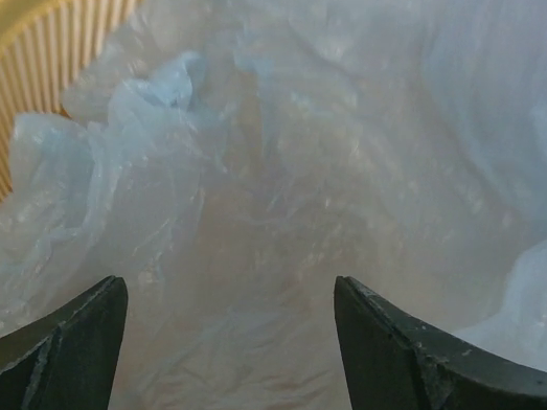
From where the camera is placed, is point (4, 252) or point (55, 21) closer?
point (4, 252)

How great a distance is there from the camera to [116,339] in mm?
127

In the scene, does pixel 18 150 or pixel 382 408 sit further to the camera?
pixel 18 150

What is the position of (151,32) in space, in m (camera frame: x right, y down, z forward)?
(-0.052, -0.073, 0.189)

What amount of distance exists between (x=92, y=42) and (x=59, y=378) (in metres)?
0.152

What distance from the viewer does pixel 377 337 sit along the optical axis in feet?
0.340

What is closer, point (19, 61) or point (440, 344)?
point (440, 344)

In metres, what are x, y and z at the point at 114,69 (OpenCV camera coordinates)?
(-0.067, -0.057, 0.187)

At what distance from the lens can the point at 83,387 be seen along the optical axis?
0.098 meters

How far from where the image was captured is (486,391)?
0.061m

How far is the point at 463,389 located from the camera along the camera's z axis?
0.221ft

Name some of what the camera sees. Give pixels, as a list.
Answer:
- bag (270,180)

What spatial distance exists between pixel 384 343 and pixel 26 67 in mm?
165

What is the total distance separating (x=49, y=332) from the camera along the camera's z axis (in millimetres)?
87

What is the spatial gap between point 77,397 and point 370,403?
0.223 ft

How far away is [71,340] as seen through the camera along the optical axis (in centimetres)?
9.1

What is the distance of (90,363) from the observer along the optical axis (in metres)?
0.103

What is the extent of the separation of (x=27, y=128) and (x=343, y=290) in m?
0.124
